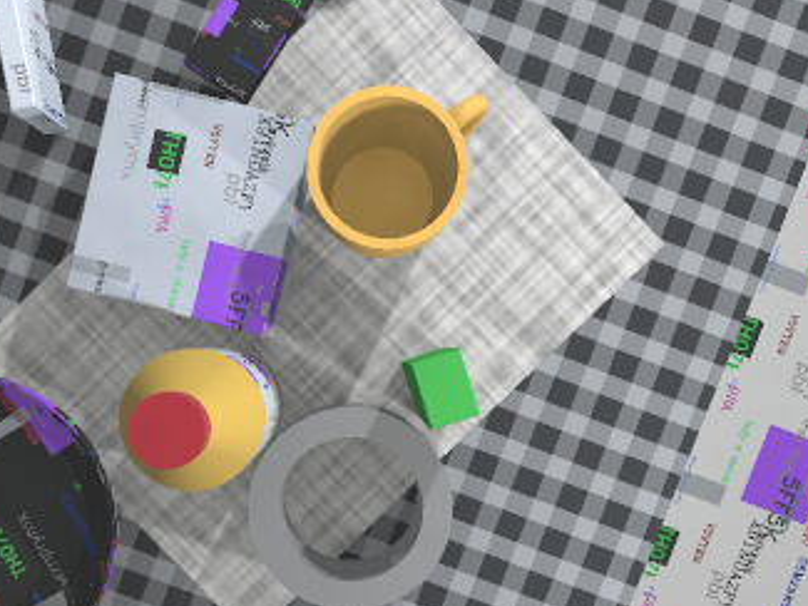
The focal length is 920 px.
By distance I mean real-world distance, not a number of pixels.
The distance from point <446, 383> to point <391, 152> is 15.4 cm.
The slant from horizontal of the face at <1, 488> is 0 deg.
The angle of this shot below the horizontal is 86 deg.
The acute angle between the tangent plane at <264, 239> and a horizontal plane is 0 deg.
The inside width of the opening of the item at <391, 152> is 6.5 cm.
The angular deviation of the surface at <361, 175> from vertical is 90 deg.
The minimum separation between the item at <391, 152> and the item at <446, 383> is 5.2 cm.
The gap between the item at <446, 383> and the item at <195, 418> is 7.0 cm.
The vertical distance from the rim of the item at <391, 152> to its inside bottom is 8.7 cm.
